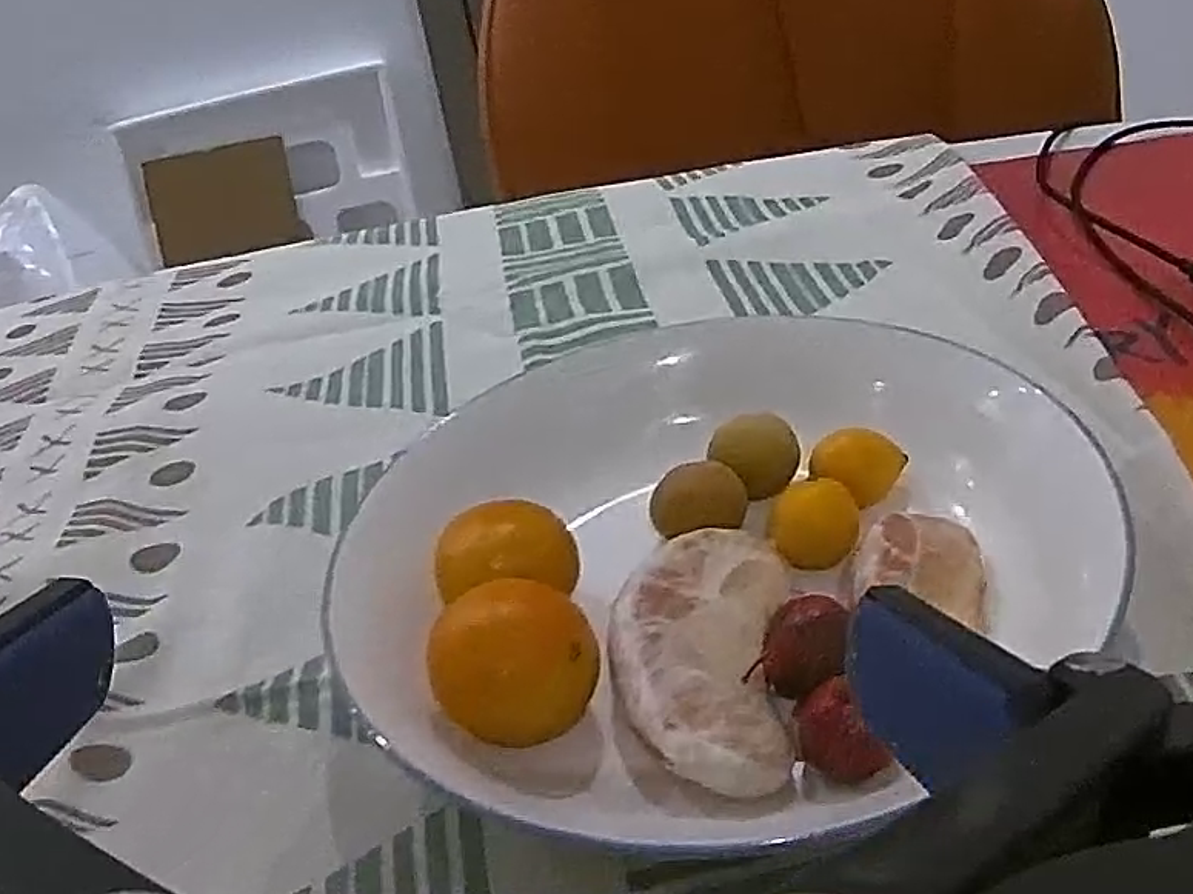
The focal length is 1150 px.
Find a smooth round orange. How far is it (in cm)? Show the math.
Pixel: (504, 539)
Opposite edges: (434, 554), (574, 543)
Span in pixels = sqrt((574 - 434)**2 + (554 - 543)**2) = 140 px
Real span ~ 3.7 cm
Distance = focal length * real span / span in pixels = 1150 * 3.7 / 140 = 30.4 cm
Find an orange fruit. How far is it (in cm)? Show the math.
Pixel: (513, 657)
Opposite edges: (431, 690), (594, 635)
Span in pixels = sqrt((594 - 431)**2 + (690 - 635)**2) = 172 px
Real span ~ 4.1 cm
Distance = focal length * real span / span in pixels = 1150 * 4.1 / 172 = 27.4 cm
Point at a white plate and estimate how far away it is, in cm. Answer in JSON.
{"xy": [581, 436], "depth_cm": 35.4}
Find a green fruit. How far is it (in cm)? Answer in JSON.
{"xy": [761, 450], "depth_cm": 32.4}
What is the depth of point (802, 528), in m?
0.297
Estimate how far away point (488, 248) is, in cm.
55.2
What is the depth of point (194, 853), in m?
0.259
